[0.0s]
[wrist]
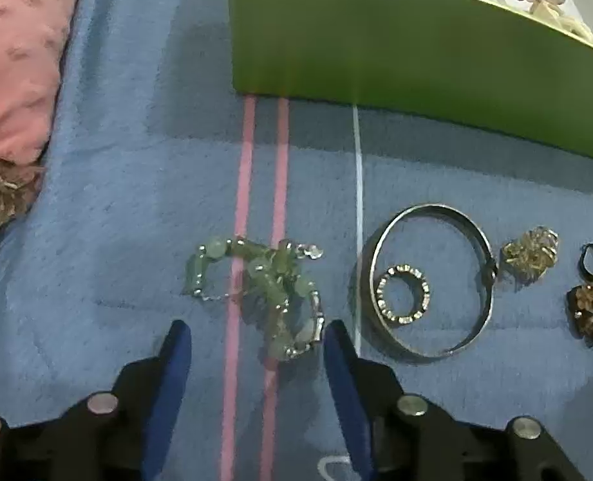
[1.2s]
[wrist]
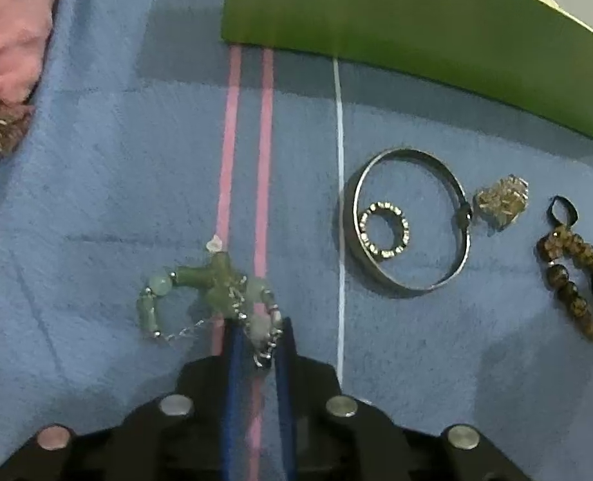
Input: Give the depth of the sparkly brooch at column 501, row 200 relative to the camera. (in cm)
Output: 15.9 centimetres
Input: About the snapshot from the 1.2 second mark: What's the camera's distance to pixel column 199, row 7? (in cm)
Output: 15.9 centimetres
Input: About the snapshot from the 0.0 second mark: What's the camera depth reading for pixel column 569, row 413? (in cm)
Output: 14.2 centimetres
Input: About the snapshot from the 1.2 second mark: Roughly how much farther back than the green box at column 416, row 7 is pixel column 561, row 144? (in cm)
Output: 6.7 centimetres
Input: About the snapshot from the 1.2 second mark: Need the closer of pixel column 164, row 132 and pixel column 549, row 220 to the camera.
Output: Pixel column 164, row 132
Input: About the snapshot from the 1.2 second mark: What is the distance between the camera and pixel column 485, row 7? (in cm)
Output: 12.1 centimetres
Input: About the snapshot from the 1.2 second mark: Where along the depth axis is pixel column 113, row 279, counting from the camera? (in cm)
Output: 12.8 centimetres
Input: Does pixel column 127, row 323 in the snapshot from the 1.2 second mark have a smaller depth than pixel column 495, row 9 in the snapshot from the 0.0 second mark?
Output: No
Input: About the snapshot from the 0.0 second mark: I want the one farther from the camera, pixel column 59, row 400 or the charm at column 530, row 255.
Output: The charm at column 530, row 255
